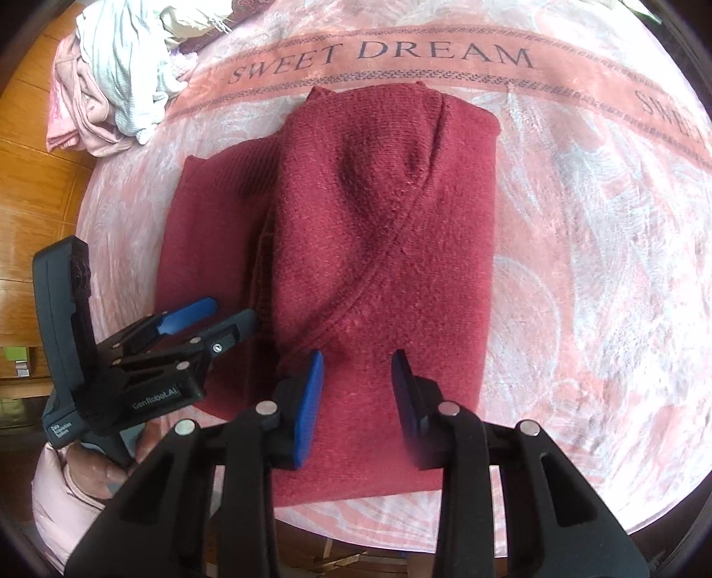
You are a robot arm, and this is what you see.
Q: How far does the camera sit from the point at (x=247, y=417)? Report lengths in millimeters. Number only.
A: 73
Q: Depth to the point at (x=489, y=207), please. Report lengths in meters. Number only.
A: 0.151
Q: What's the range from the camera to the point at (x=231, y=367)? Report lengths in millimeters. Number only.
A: 225
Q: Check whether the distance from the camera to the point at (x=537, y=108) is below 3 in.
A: Nope
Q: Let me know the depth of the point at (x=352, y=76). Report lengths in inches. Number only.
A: 9.4
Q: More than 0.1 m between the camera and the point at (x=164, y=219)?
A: Yep
